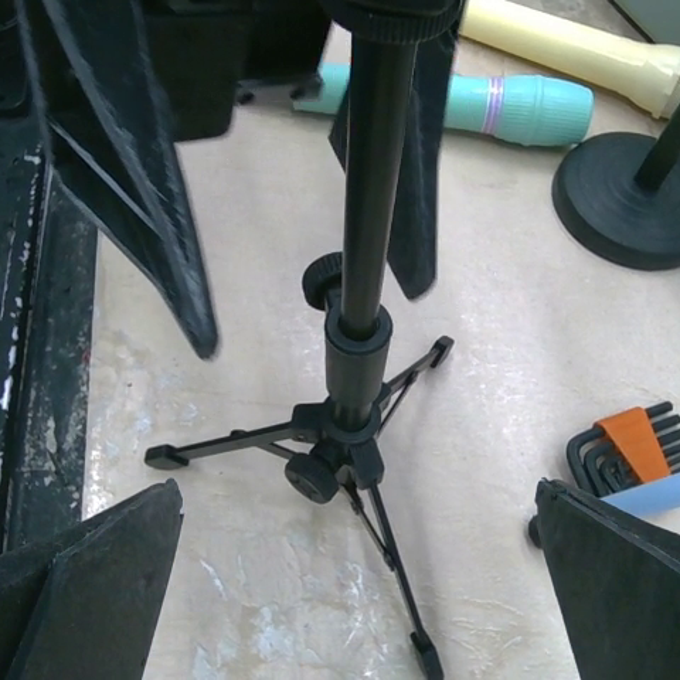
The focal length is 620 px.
### In a left-right flipped copy of this image, is the gripper to the left or right of the teal microphone @ column 530, row 109?
(a) left (b) right
(b) right

### Would a rule saying the gripper must be to the left of the teal microphone @ column 530, row 109, in the camera's view, be satisfied?
(a) no (b) yes
(b) yes

